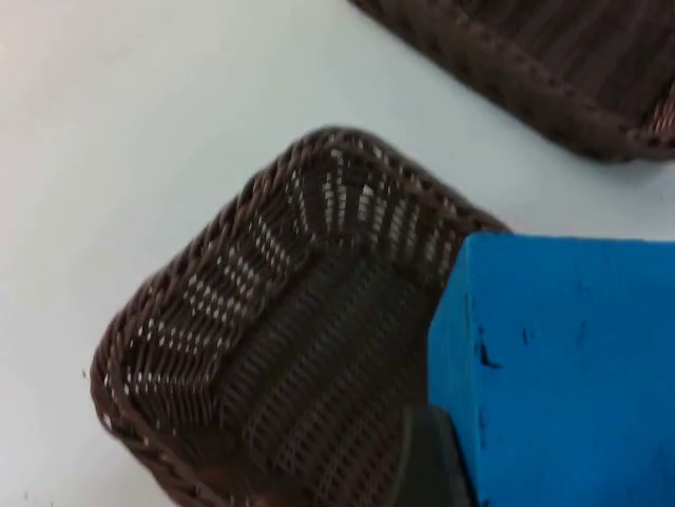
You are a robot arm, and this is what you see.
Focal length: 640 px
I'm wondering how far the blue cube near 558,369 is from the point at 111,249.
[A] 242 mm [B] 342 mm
B
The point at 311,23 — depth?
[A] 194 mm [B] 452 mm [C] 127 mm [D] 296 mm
B
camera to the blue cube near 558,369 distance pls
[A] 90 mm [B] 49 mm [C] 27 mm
A
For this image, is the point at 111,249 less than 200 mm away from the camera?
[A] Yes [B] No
B
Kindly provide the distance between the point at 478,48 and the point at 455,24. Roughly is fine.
19 mm
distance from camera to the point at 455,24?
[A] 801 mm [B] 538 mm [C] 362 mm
C
